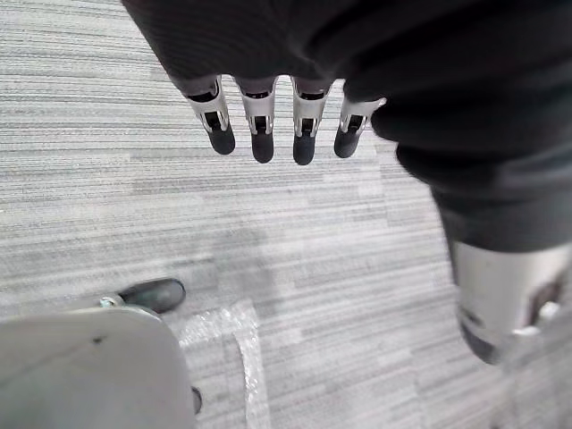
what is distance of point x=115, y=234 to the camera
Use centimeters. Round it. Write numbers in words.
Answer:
fifty-four centimetres
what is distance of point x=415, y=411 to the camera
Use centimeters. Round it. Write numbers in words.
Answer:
seventy-two centimetres
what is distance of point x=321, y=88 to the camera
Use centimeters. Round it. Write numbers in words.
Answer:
twelve centimetres
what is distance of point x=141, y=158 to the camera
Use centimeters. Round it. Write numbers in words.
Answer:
fifty-six centimetres
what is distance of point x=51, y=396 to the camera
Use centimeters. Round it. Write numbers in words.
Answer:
fifteen centimetres
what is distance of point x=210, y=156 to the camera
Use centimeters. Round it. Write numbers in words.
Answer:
sixty-one centimetres
